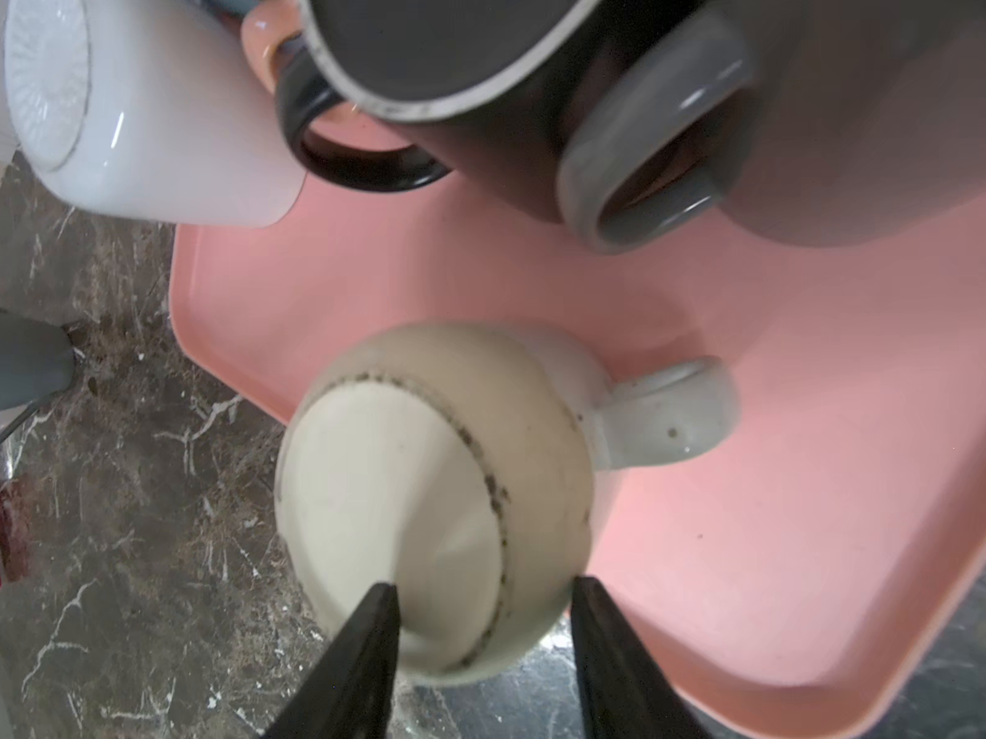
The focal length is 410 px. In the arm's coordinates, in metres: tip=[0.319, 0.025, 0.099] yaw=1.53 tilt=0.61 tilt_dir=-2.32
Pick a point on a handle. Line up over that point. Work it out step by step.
Handle: at (697, 65)
Going straight down, the gripper lands at: (480, 601)
Error right in the image ≈ 0.040 m
Error up in the image ≈ 0.096 m
Image right, in the arm's axes = (cos(yaw), sin(yaw)) = (cos(1.53), sin(1.53)) = (0.041, 0.999)
Image up, in the arm's axes = (-sin(yaw), cos(yaw)) = (-0.999, 0.041)
Move = error right × image right + error up × image up = 0.040 × (0.041, 0.999) + 0.096 × (-0.999, 0.041) = (-0.094, 0.044) m
Target = tip + move = (0.319, 0.025) + (-0.094, 0.044) = (0.225, 0.069) m
Distance to move = √((-0.094)² + 0.044²) = 0.104 m
Lined up before moving (within 0.02 m)? 0.104 ≥ 0.02, so no
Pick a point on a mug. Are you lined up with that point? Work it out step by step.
Mug: at (463, 437)
Going straight down, the gripper lands at: (480, 601)
Error right in the image ≈ 0.000 m
Error up in the image ≈ 0.038 m
Image right, in the arm's axes = (cos(yaw), sin(yaw)) = (cos(1.53), sin(1.53)) = (0.041, 0.999)
Image up, in the arm's axes = (-sin(yaw), cos(yaw)) = (-0.999, 0.041)
Move = error right × image right + error up × image up = 0.000 × (0.041, 0.999) + 0.038 × (-0.999, 0.041) = (-0.038, 0.002) m
Target = tip + move = (0.319, 0.025) + (-0.038, 0.002) = (0.281, 0.027) m
Distance to move = √((-0.038)² + 0.002²) = 0.038 m
Lined up (within 0.02 m)? 0.038 ≥ 0.02, so no
